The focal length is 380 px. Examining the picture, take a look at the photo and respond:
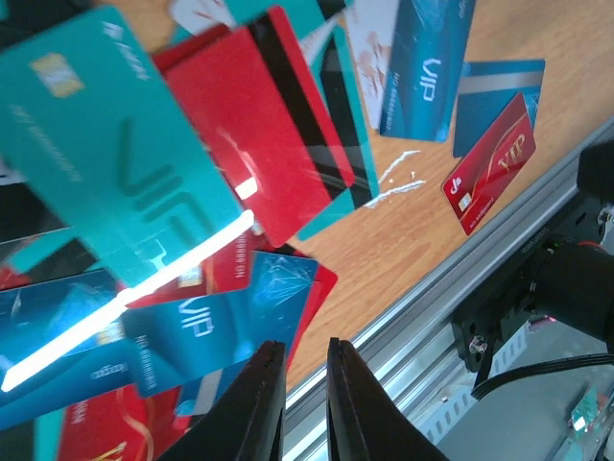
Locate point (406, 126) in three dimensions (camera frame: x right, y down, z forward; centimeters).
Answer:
(5.4, -5.3, 19.8)

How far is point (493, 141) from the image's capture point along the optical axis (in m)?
0.242

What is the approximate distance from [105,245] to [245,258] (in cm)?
5.6

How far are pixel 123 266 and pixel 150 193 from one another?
0.097 ft

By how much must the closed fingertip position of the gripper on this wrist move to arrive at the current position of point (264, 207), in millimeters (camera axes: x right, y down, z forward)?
(-18, -42, 69)

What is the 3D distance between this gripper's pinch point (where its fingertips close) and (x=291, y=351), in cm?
11.0

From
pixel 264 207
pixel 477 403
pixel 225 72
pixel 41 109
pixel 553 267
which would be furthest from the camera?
pixel 477 403

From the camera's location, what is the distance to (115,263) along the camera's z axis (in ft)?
0.455

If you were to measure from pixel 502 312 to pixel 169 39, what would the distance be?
11.45 inches

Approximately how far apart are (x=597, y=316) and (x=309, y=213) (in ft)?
0.741

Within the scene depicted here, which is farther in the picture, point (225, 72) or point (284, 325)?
point (284, 325)

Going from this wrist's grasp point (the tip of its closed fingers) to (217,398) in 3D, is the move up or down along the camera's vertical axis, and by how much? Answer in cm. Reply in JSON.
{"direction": "down", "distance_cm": 5.0}

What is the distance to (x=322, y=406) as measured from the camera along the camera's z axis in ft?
0.777

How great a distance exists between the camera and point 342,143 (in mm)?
178

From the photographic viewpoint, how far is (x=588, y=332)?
269mm

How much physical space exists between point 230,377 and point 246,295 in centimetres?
4.5

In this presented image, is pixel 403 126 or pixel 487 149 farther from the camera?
pixel 487 149

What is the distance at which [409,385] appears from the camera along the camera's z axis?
273 mm

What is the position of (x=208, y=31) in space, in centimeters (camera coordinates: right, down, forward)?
(-3.4, -7.0, 13.2)

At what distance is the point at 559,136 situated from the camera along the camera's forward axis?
28.4 cm

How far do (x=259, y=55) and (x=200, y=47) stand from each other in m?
0.023

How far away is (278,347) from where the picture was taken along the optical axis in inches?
3.50

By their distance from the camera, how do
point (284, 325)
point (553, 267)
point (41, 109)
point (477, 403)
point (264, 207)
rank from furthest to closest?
point (477, 403) → point (553, 267) → point (284, 325) → point (264, 207) → point (41, 109)

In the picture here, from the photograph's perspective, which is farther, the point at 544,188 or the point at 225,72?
the point at 544,188

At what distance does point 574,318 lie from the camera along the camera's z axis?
272 millimetres

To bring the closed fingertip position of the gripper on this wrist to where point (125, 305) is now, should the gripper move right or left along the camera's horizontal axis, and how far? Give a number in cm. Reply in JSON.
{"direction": "left", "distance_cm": 7.0}

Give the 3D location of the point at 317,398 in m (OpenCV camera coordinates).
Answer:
(0.008, 0.105, 0.232)
